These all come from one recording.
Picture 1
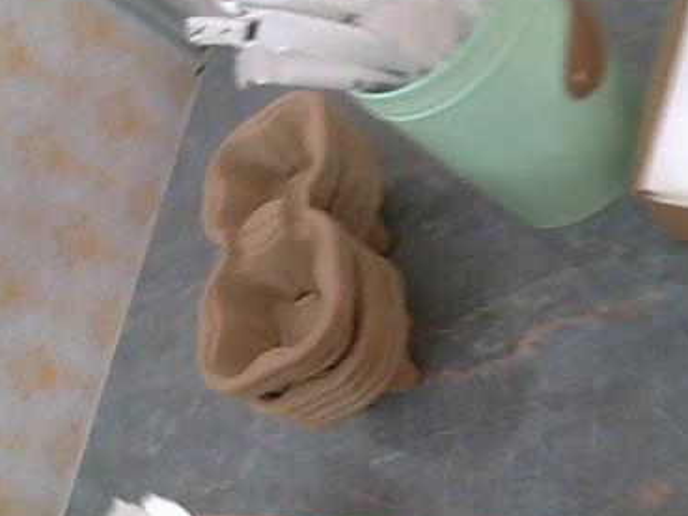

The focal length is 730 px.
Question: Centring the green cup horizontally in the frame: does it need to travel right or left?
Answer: left

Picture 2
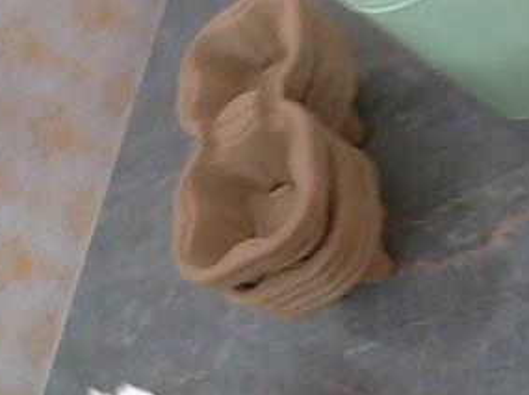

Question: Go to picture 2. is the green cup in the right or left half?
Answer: right

